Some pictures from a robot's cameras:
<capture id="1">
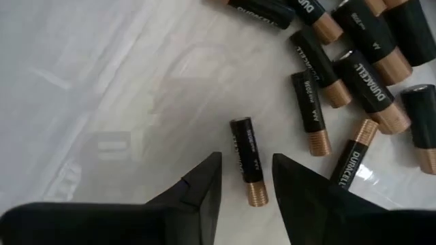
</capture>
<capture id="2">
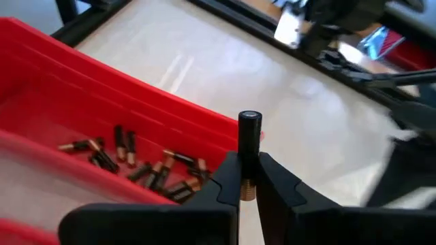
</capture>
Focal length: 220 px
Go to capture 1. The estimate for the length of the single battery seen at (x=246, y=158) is 42 millimetres.
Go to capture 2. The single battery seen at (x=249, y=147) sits 95 millimetres from the camera.
